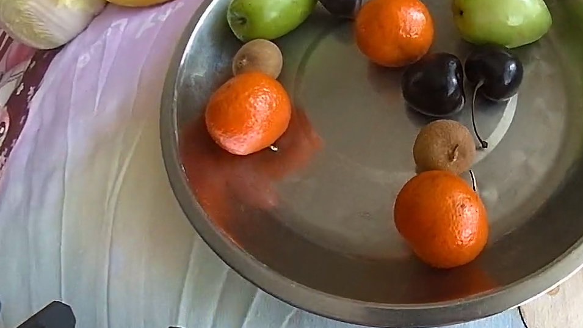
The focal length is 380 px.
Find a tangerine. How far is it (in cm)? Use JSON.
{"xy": [441, 218], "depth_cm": 12.2}
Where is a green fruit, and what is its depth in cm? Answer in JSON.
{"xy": [496, 8], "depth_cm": 13.5}
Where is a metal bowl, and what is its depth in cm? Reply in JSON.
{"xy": [299, 218], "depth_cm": 15.4}
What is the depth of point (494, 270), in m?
0.122
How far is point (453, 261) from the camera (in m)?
0.125
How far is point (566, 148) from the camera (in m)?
0.138
